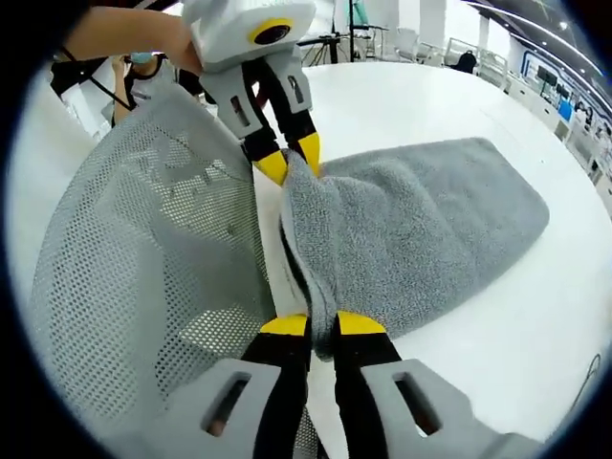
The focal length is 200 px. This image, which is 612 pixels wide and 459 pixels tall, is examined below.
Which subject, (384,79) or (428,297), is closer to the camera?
(428,297)

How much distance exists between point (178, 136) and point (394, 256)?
0.842ft

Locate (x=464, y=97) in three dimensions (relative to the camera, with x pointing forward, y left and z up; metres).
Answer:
(0.381, -0.432, 0.369)

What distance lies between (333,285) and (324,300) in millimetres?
18

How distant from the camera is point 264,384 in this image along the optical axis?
47 millimetres

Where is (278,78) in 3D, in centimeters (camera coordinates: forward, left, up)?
(13.6, 3.2, 12.2)

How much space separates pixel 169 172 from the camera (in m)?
0.162

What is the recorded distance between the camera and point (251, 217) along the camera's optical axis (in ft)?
0.692

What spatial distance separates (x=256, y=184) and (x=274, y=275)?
121mm

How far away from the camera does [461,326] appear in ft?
0.397

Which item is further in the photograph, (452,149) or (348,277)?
(452,149)

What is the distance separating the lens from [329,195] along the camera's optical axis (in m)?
0.156

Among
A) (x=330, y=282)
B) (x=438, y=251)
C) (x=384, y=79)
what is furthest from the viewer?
(x=384, y=79)

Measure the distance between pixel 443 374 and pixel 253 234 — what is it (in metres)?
0.219

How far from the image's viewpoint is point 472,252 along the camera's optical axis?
0.144 m

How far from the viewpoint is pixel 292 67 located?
0.447 ft

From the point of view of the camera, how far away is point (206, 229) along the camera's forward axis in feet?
0.556
